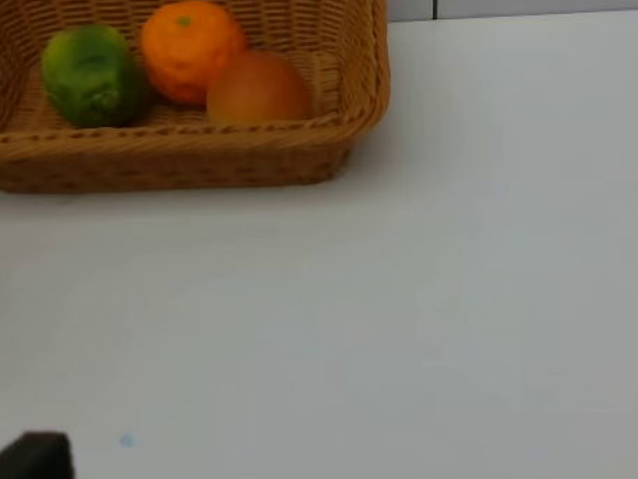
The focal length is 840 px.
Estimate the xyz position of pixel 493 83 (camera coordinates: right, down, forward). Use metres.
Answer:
(0.125, -0.112, 0.604)

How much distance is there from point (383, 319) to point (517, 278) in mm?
81

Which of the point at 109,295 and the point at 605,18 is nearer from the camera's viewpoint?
the point at 109,295

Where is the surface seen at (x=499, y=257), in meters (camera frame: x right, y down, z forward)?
(0.105, 0.011, 0.488)

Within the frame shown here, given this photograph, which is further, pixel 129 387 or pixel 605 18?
pixel 605 18

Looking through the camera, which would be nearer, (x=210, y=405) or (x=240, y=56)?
(x=210, y=405)

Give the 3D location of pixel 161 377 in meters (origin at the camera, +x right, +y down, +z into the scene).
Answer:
(-0.084, 0.074, 0.450)

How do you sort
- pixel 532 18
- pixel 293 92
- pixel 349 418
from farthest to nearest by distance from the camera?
pixel 532 18 → pixel 293 92 → pixel 349 418

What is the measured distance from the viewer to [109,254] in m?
0.517

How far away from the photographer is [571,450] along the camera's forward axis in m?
0.399

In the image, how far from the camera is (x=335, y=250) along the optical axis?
0.504 metres

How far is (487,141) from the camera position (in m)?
0.560

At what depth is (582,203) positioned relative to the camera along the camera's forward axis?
513mm

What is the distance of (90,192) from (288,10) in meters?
0.201

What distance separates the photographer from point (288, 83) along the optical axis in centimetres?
53.0

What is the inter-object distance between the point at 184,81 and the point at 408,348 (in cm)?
24.1

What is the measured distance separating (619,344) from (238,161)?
0.797ft

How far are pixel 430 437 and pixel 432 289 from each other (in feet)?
0.312

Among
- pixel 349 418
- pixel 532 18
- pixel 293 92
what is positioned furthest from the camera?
pixel 532 18

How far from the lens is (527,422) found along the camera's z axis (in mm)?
411

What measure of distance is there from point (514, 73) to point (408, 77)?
0.251ft

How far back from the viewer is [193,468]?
1.348 feet

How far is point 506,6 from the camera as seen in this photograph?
65.3 centimetres
